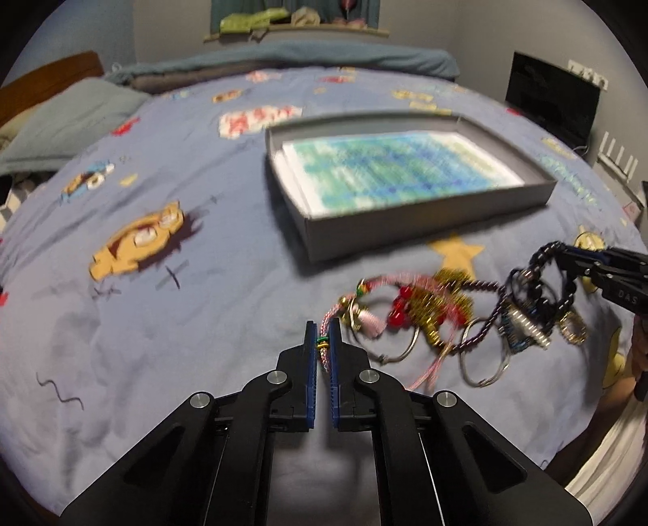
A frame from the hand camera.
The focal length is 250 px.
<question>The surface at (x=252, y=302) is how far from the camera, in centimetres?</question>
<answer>It's roughly 13.6 cm from the lens.</answer>
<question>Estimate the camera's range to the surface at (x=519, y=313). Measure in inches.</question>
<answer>Somewhere near 5.5 in.</answer>
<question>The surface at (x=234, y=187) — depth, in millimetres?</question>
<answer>214 mm.</answer>
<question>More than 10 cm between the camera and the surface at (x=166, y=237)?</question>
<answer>Yes.</answer>
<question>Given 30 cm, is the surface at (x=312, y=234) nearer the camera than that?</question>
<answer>Yes.</answer>
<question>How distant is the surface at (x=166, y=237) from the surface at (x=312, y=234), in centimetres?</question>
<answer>About 12.2 cm apart.</answer>
